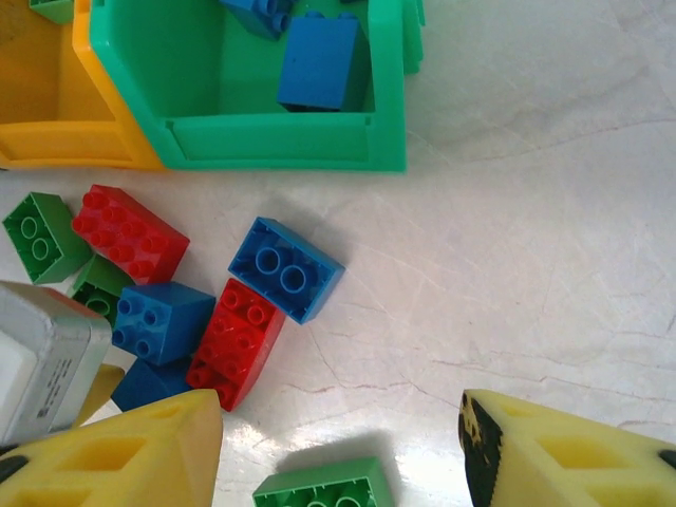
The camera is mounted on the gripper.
(1) Work out how much the end effector should move sideways and vertically to point at the orange bin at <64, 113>. (Unit: cm) Use signs: + is right and up.
Solution: -17.5, 3.7
(2) Determine whether the blue brick at <287, 269> is within 6.9 cm of the end-effector fingertips. Yes or no?
Solution: no
(3) Find the depth of the orange bin. (Unit: cm)
Solution: 26.4
(4) What lateral offset do the fingertips have to make up to be aligned with the green brick at <53, 252> (cm)? Use signs: + is right.
Solution: -17.2
(5) Checking: how far is the green brick at <53, 252> from my camera right now (cm)?
Solution: 25.0
